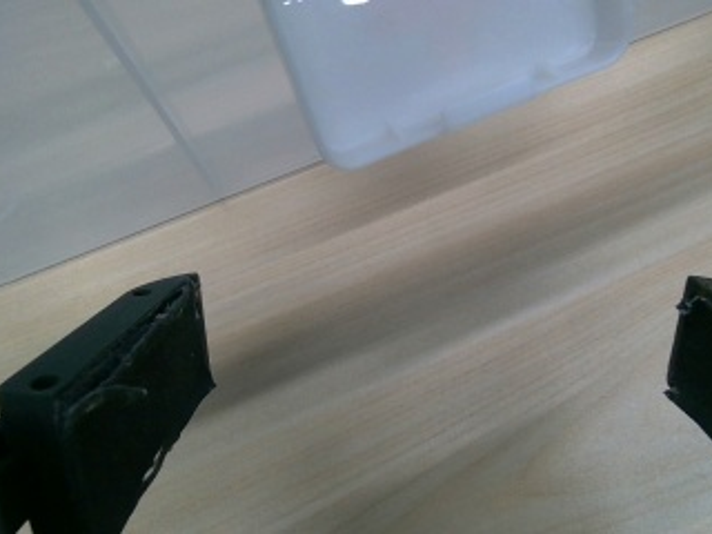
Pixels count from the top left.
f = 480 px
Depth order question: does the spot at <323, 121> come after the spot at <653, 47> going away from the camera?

no

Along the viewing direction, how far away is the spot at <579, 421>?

approx. 123 mm

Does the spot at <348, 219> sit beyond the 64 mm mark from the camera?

yes

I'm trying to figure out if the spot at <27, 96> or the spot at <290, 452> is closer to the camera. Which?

the spot at <290, 452>

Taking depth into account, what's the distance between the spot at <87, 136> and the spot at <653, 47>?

approx. 199 mm

